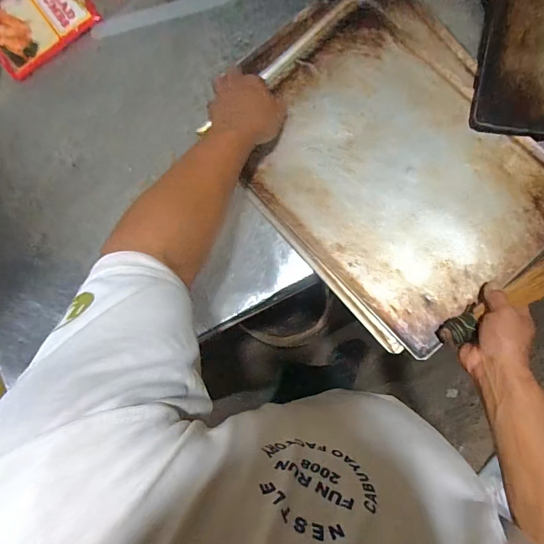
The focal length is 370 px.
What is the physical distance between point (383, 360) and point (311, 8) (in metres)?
1.060

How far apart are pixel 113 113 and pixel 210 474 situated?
62.6cm

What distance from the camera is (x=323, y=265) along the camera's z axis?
1.726 feet

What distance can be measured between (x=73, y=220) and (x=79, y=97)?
205 millimetres

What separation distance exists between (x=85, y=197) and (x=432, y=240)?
1.782 ft

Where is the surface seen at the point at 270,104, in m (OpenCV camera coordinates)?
(0.000, -0.218, 0.504)

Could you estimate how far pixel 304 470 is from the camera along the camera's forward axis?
200mm

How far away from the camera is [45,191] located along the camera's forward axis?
63.7 centimetres

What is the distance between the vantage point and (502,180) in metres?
0.498

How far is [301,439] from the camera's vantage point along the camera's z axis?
0.234 metres

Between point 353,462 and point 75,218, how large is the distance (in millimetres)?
584

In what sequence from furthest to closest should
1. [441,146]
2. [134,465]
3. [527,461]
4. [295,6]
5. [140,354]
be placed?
1. [295,6]
2. [441,146]
3. [527,461]
4. [140,354]
5. [134,465]

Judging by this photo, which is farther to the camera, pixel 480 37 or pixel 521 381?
pixel 480 37

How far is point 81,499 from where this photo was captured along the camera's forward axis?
0.447 feet

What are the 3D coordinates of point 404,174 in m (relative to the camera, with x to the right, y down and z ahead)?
(0.195, -0.141, 0.531)

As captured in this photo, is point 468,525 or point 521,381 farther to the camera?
point 521,381

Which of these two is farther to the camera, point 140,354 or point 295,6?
point 295,6

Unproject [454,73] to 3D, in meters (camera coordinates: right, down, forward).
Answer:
(0.272, -0.291, 0.544)

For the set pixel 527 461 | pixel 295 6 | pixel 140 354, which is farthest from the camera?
pixel 295 6

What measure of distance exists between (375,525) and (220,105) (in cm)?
47.4

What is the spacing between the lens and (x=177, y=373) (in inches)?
9.40

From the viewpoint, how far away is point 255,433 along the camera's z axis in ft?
0.740

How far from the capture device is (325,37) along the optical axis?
1.936 feet
